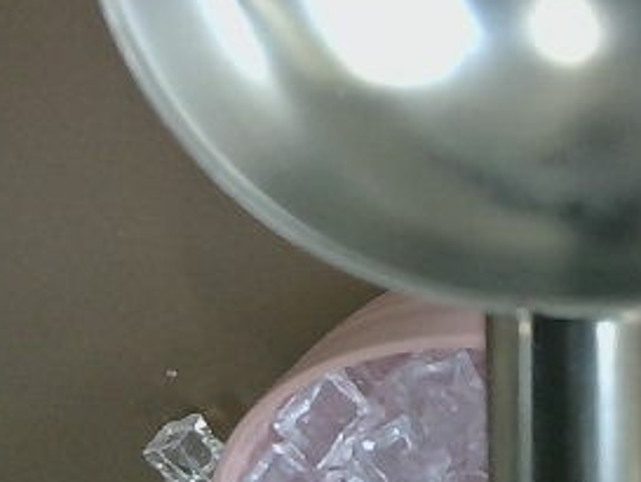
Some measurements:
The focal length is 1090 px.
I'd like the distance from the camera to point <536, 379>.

104 millimeters

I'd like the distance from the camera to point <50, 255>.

431 millimeters

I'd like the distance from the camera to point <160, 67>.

122 millimeters

